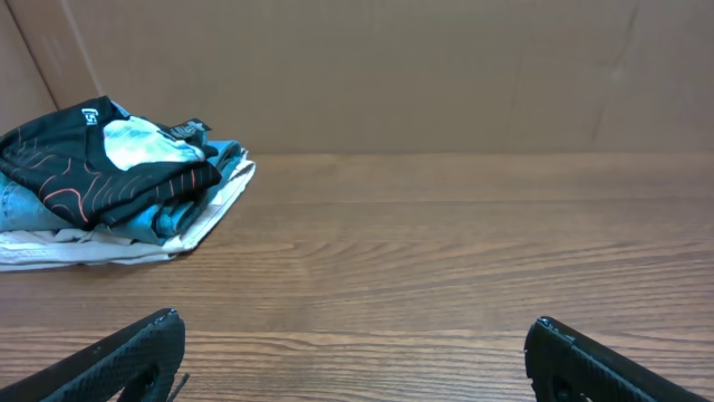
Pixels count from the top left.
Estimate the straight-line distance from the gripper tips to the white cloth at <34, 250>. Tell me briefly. Something like 16.8 inches.
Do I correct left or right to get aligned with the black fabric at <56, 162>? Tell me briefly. Left, that's it.
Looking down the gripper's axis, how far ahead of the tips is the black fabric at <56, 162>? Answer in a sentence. It's 10.3 inches.
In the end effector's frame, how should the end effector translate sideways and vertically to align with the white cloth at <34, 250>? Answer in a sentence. Shift 13.0 inches left and 5.2 inches down.
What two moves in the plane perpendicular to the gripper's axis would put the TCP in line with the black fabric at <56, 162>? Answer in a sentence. Go 11.7 inches left and 1.9 inches down.
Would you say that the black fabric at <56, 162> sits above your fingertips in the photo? Yes.
